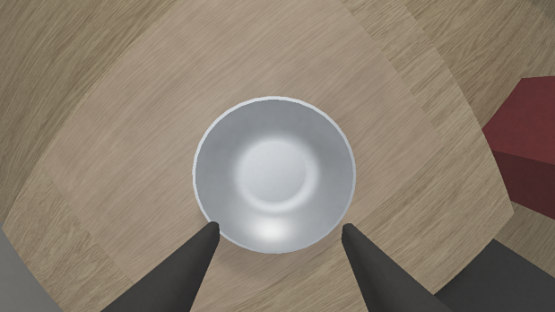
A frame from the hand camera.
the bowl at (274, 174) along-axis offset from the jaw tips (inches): 5.1
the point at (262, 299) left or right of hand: left
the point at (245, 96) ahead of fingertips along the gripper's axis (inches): 5.3
